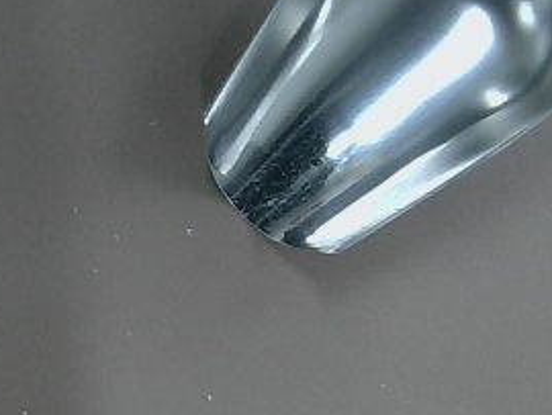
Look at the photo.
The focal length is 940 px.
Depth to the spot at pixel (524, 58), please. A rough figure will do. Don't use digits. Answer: thirty-four centimetres
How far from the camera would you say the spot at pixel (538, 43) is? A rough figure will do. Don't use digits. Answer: thirty-four centimetres
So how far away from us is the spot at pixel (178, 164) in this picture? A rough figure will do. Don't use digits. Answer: thirty-six centimetres
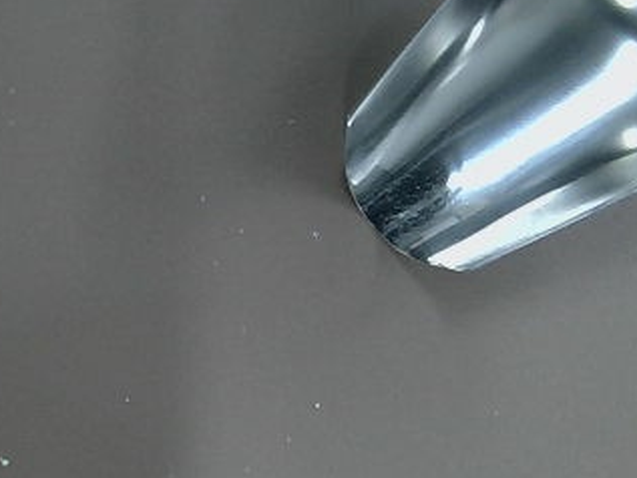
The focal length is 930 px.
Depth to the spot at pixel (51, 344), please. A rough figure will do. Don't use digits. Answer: thirty-four centimetres
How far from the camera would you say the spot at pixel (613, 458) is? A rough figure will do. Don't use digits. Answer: thirty-five centimetres
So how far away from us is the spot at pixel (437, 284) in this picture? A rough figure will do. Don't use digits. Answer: thirty-five centimetres
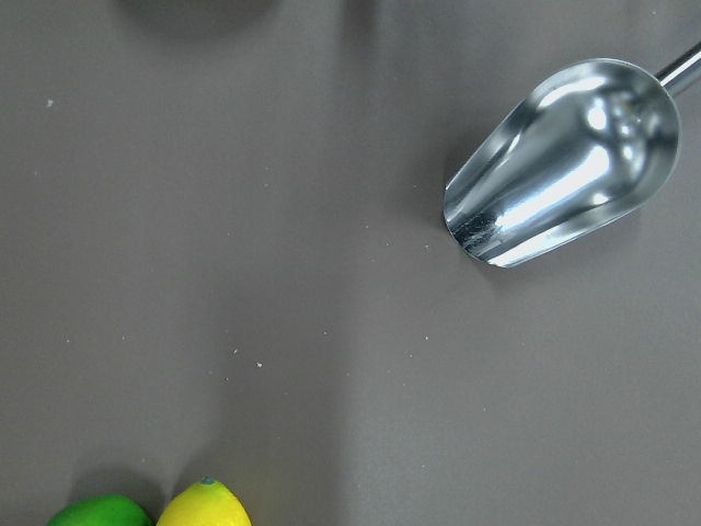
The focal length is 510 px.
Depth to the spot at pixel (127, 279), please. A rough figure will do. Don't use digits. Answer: thirty-seven centimetres
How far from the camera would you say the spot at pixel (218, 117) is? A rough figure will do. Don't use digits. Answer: thirty-seven centimetres
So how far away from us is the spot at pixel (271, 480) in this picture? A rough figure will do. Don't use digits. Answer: thirty-six centimetres
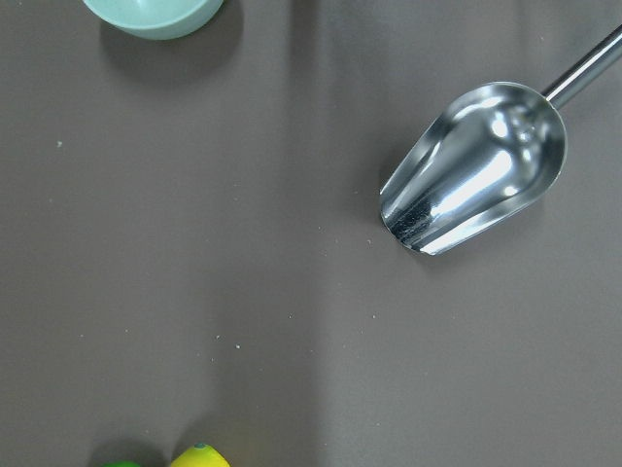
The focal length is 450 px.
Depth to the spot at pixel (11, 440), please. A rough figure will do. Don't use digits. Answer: forty centimetres
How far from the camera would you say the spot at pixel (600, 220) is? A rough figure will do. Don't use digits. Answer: thirty-six centimetres
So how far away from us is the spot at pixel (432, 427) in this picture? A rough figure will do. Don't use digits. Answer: thirty-seven centimetres
